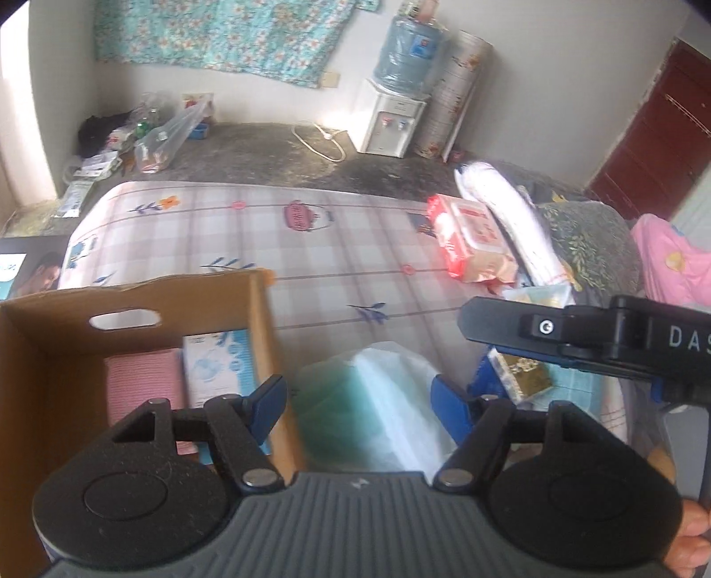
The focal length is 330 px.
The distance from the camera to point (472, 69) is 133 cm.
The distance from the camera to point (395, 180) is 153 cm.
Point (611, 196) sits 212 cm from the camera.
The estimated depth of point (317, 276) from the camera is 44 cm.
Point (469, 111) is at a depth of 169 cm.
Point (541, 46) is at a depth of 130 cm.
Point (425, 442) sits 23 cm from the camera.
A string stretched from point (395, 180) to point (611, 196) would measure 208 cm.
